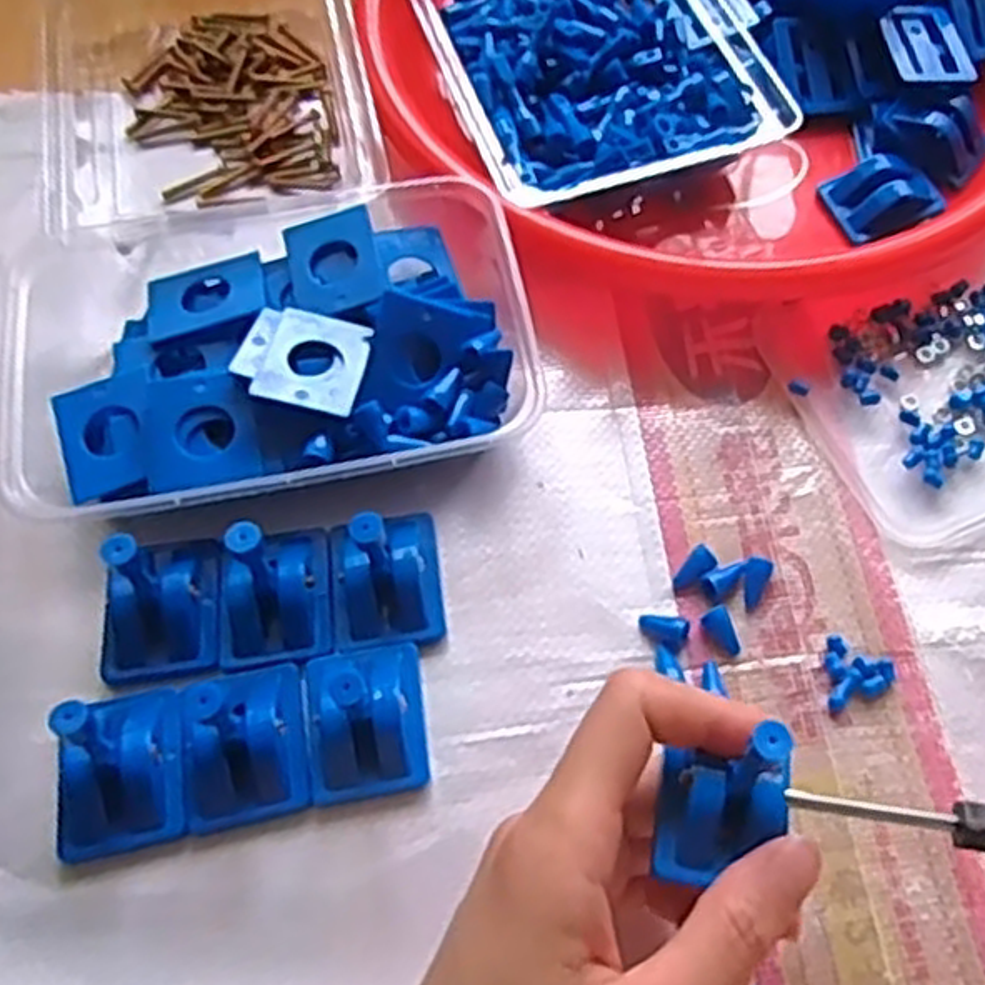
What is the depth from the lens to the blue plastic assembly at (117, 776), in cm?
29.7
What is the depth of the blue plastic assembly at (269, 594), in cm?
32.3
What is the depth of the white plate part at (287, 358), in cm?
35.6
